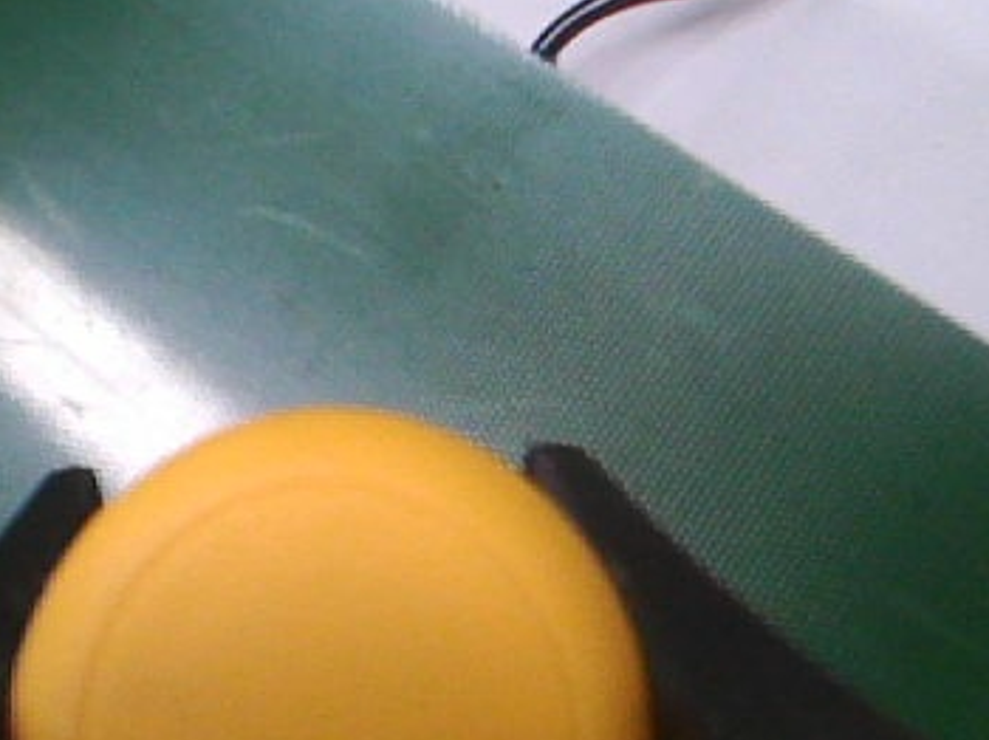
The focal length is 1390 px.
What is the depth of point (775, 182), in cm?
25.1
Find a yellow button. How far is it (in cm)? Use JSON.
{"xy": [332, 665], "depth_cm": 8.2}
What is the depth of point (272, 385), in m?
0.175
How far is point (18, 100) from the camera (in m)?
0.192
